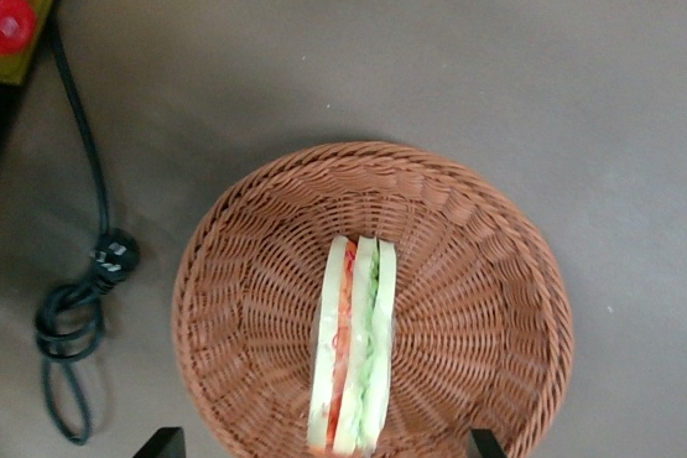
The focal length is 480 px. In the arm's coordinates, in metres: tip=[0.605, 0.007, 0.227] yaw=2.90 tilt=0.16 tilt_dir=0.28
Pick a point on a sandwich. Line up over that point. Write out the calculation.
Sandwich: pixel (353, 347)
Going straight down, the gripper lands at: (384, 291)
Offset right in the picture ≈ -0.018 m
Offset up in the picture ≈ -0.030 m
Picture right, in the arm's axes = (cos(yaw), sin(yaw)) = (cos(2.90), sin(2.90)) = (-0.971, 0.239)
Picture up, in the arm's axes = (-sin(yaw), cos(yaw)) = (-0.239, -0.971)
Move = offset right × picture right + offset up × picture up = -0.018 × (-0.971, 0.239) + (-0.030) × (-0.239, -0.971) = (0.025, 0.025) m
New position = tip + move = (0.605, 0.007) + (0.025, 0.025) = (0.630, 0.032) m
Length of the move = √(0.025² + 0.025²) = 0.035 m
Lined up before the move (within 0.02 m)? 0.035 ≥ 0.02, so no
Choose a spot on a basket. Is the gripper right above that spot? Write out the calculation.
Basket: pixel (474, 312)
Going straight down, the gripper lands at: (384, 291)
Offset right in the picture ≈ 0.067 m
Offset up in the picture ≈ -0.027 m
Picture right, in the arm's axes = (cos(yaw), sin(yaw)) = (cos(2.90), sin(2.90)) = (-0.971, 0.239)
Picture up, in the arm's axes = (-sin(yaw), cos(yaw)) = (-0.239, -0.971)
Move = offset right × picture right + offset up × picture up = 0.067 × (-0.971, 0.239) + (-0.027) × (-0.239, -0.971) = (-0.059, 0.042) m
New position = tip + move = (0.605, 0.007) + (-0.059, 0.042) = (0.546, 0.049) m
Length of the move = √((-0.059)² + 0.042²) = 0.072 m
Lined up (within 0.02 m)? 0.072 ≥ 0.02, so no
